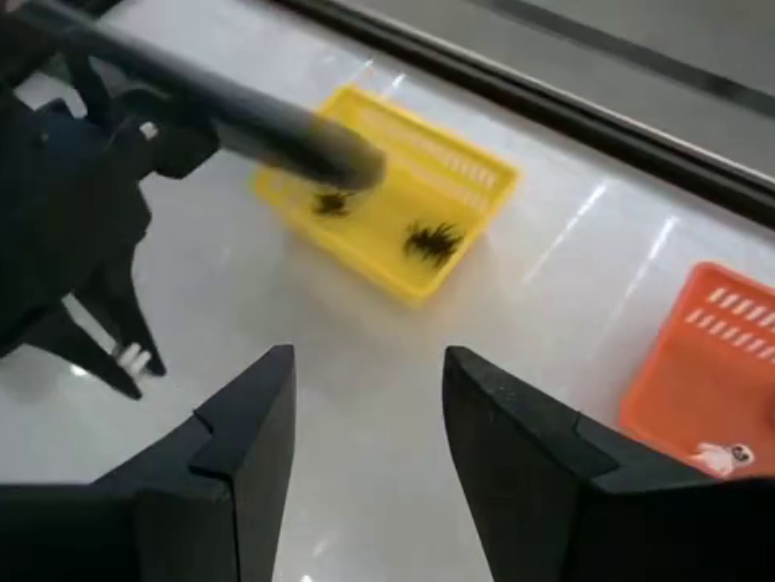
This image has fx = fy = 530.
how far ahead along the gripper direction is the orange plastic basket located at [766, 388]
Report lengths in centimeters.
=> Estimated 17.9 centimeters.
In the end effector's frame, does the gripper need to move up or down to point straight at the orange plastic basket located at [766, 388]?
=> Shift down.
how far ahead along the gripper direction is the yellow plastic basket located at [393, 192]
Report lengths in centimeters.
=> Estimated 31.2 centimeters.
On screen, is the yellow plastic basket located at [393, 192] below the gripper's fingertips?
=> No.
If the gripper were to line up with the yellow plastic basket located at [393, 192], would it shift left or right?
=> Easy: right.
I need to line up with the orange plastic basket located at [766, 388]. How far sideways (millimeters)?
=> Roughly 251 millimeters right.
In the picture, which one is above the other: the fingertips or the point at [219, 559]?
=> The fingertips appear above the point at [219, 559] in the picture.
